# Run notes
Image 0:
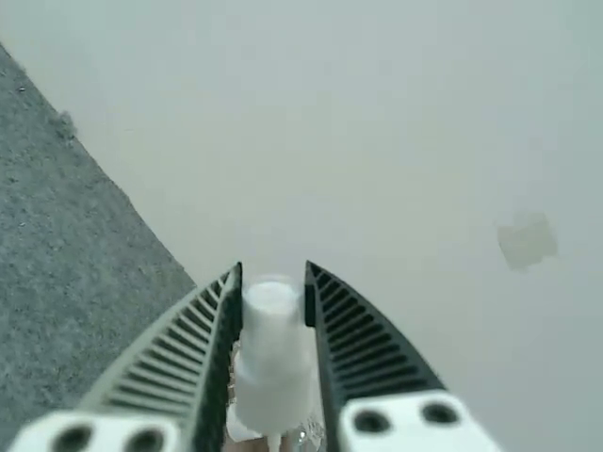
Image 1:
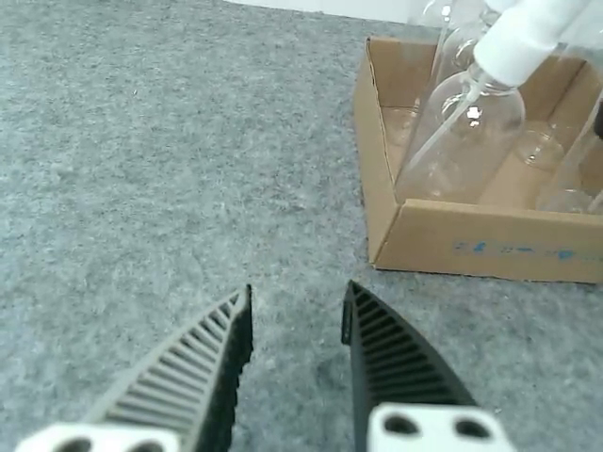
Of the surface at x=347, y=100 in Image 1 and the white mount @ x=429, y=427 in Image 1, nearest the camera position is the white mount @ x=429, y=427 in Image 1.
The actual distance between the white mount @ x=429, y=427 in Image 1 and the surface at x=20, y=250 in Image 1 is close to 22.5 cm.
